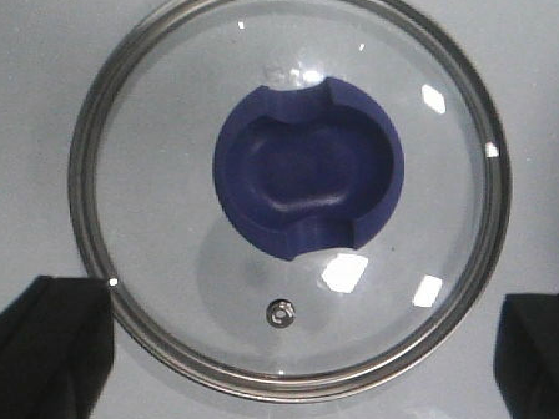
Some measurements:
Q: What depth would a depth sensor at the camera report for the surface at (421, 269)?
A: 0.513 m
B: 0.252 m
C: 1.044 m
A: B: 0.252 m
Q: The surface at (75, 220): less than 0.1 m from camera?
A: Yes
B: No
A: B: No
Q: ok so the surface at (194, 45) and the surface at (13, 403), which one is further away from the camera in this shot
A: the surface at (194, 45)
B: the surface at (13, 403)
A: A: the surface at (194, 45)
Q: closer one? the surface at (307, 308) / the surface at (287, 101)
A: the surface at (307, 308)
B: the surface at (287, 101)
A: B: the surface at (287, 101)
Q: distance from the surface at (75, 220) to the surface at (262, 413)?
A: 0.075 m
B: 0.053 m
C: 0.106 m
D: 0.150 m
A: C: 0.106 m
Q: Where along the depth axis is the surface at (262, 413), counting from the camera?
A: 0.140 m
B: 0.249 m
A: B: 0.249 m
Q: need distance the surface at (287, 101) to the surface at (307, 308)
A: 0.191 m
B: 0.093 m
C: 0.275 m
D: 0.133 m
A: B: 0.093 m
